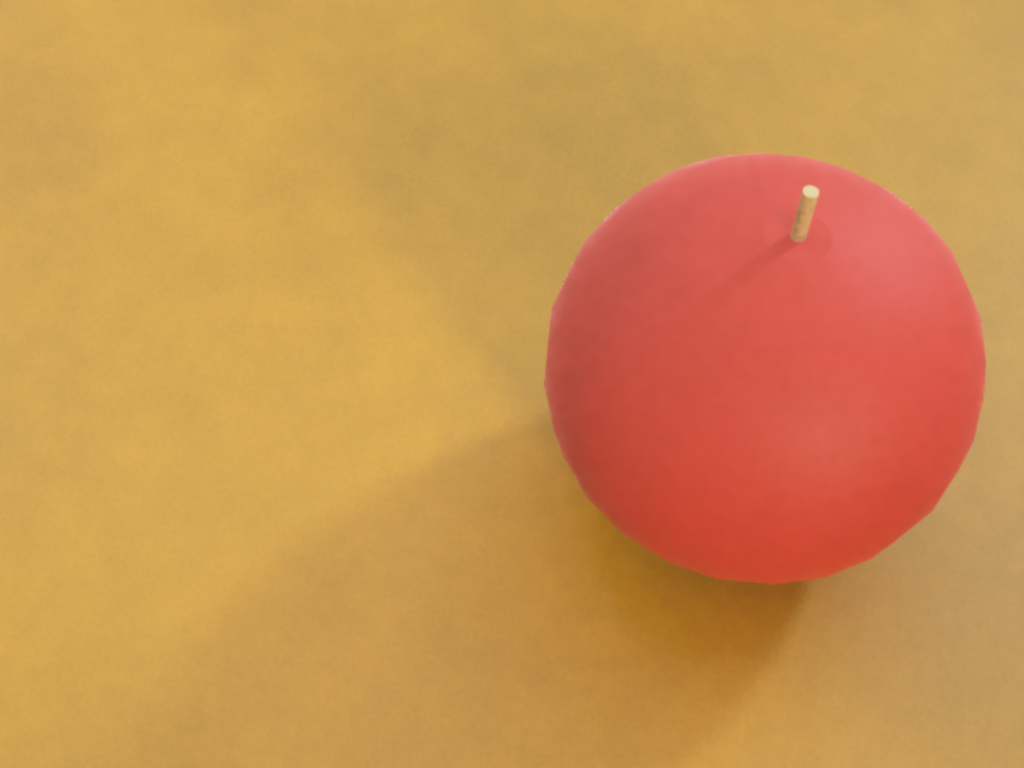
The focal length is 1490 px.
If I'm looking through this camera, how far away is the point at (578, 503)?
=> About 28.7 cm.
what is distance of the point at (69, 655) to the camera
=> About 26.4 cm.
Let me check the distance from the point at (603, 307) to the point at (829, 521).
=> About 4.9 cm.
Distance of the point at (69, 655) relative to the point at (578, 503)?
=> About 9.7 cm.
